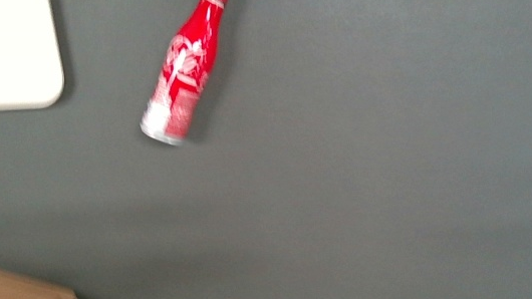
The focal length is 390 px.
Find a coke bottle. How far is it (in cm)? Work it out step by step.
Location: (190, 56)
Endpoints: (167, 51), (211, 68)
Span in pixels = √((211 - 167)² + (68 - 51)²) = 47 px
Real span ≈ 5.1 cm
Distance = focal length · real span / span in pixels = 390 · 5.1 / 47 = 42.3 cm
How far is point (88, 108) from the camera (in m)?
0.482
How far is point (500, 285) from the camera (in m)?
0.566
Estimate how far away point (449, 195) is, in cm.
52.6
